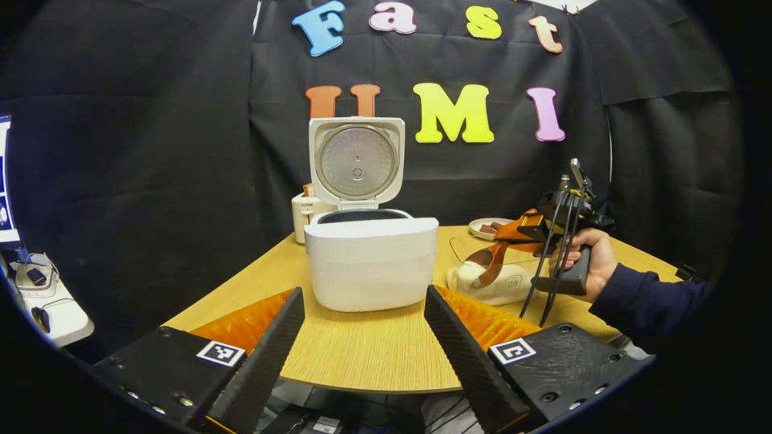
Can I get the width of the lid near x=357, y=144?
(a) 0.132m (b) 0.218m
b
